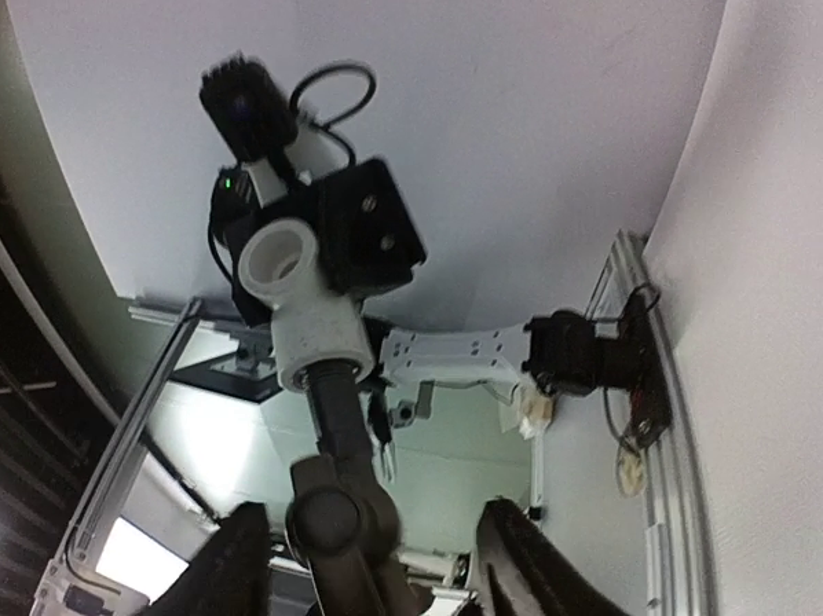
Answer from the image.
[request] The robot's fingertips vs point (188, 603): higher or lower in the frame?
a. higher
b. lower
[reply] a
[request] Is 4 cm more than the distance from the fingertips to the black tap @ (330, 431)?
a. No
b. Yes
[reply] a
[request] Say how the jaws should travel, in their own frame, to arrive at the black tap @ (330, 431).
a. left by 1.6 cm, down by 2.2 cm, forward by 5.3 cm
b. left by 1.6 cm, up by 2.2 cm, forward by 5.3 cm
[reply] a
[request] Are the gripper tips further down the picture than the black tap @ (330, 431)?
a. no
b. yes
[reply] b
